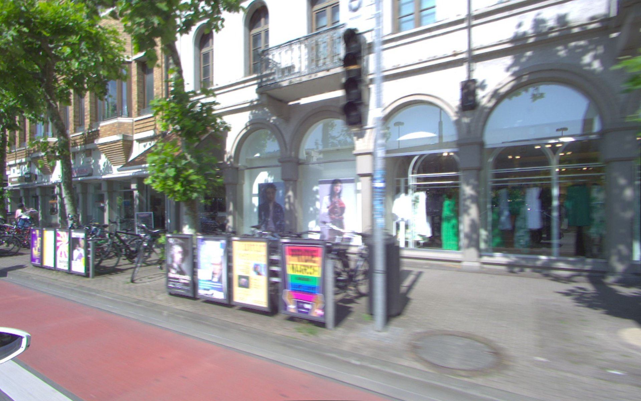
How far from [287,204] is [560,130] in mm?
7016

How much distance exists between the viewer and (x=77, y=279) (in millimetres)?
6873

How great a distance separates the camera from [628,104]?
5.79m

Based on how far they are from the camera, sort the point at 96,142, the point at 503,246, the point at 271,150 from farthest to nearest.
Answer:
the point at 96,142
the point at 271,150
the point at 503,246

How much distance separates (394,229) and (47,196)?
20.7 metres

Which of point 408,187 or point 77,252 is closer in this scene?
point 77,252

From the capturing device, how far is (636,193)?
6342mm

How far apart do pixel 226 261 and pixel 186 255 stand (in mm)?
844

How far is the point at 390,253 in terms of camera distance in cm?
409

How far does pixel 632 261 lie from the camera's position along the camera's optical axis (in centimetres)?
580

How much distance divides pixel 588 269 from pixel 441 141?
163 inches

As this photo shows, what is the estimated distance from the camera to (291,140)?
9612 millimetres

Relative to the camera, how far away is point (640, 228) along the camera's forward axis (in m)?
6.42

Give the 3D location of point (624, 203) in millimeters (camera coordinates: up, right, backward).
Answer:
(62, 5428, -5863)

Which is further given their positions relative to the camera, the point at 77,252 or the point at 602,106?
the point at 77,252

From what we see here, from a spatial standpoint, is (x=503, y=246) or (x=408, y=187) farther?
(x=408, y=187)

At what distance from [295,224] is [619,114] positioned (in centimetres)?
756

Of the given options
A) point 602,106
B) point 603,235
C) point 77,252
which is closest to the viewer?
point 602,106

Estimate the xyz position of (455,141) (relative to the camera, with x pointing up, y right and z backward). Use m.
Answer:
(1.64, 3.51, -8.55)

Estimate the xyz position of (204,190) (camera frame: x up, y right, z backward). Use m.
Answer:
(0.32, -2.45, -6.94)

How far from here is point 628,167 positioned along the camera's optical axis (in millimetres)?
5830

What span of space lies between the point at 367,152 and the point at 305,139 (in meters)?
2.36

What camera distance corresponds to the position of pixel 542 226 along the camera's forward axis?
7.34 metres
